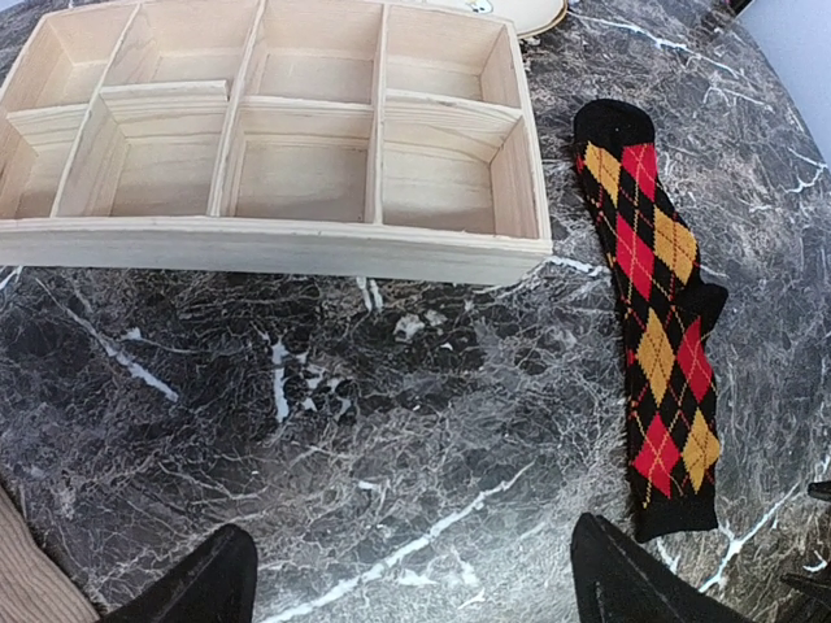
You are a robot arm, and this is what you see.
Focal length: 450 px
To put the argyle sock where the wooden tray near (316, 136) is, should it go right or left in the photo?
Options: right | left
-> left
vertically in the picture, does the wooden tray near (316, 136) go down or up to reach the argyle sock?
Options: up | down
-> down
Would a 14 in forward shift leave the gripper's fingertips beyond the argyle sock?
Options: No | Yes
-> Yes
